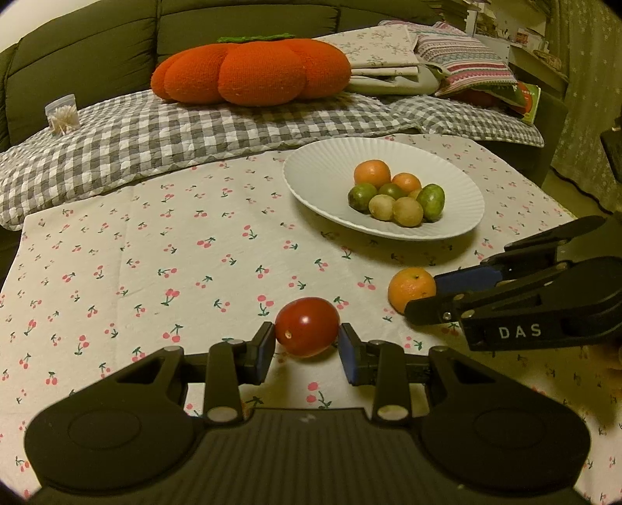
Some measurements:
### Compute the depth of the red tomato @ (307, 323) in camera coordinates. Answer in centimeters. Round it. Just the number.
15

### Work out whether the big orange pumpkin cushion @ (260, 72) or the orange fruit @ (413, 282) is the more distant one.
big orange pumpkin cushion

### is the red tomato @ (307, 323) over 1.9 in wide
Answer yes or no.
No

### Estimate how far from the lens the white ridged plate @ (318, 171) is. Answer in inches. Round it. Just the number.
12

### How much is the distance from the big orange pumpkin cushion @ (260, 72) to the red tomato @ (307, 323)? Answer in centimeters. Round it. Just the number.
36

